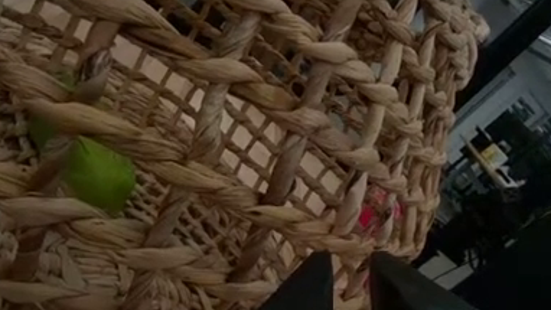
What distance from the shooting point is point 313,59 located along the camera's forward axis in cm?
10.8

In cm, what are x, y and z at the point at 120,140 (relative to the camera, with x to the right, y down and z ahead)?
(-2.9, -0.3, 9.3)

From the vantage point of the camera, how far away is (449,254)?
3.138 feet

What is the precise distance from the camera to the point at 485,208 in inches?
35.09

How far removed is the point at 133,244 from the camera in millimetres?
102

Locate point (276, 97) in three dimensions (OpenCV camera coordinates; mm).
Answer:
(0, -12, 105)

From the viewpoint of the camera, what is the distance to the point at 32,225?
9.5cm

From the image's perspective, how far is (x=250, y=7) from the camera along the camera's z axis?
0.321ft

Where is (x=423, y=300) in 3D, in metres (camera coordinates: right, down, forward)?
(0.025, 0.024, 0.074)

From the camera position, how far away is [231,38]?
0.098 meters

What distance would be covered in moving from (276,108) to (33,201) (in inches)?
2.04

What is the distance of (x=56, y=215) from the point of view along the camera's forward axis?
9.4 centimetres

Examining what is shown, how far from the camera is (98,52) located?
9.3cm
